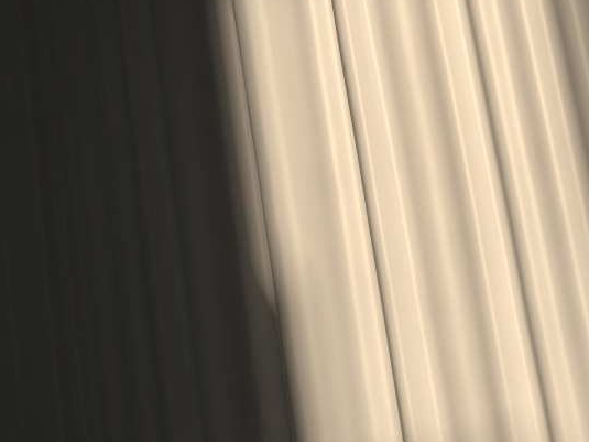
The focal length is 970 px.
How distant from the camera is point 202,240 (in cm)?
524

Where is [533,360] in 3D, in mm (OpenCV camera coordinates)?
(1056, 618, 4294)

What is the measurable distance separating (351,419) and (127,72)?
2434mm

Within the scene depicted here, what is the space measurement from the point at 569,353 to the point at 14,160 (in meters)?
3.62

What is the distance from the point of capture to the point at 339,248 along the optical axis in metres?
4.82

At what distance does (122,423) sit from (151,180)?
138 centimetres

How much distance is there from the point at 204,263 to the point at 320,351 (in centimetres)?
85

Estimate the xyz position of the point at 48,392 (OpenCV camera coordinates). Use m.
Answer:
(-1.47, 1.02, 5.66)

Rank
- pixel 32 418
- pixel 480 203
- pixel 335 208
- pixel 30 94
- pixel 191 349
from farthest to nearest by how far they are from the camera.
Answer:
pixel 30 94
pixel 32 418
pixel 191 349
pixel 335 208
pixel 480 203

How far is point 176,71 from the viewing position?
18.2ft

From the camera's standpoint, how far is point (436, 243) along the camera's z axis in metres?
4.59

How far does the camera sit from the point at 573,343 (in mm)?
4184

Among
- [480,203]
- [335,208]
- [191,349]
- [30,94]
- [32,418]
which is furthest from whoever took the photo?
[30,94]

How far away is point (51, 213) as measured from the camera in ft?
19.3

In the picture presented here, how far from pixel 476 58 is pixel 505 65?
0.18m

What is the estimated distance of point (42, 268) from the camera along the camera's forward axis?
573 cm

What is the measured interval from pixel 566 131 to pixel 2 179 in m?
3.47

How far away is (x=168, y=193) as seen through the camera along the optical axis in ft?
18.1

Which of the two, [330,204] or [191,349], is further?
[191,349]

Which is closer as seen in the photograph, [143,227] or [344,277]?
[344,277]

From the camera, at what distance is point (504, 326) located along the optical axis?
4.35 metres

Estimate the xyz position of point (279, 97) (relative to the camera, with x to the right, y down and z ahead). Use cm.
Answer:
(-8, -63, 519)
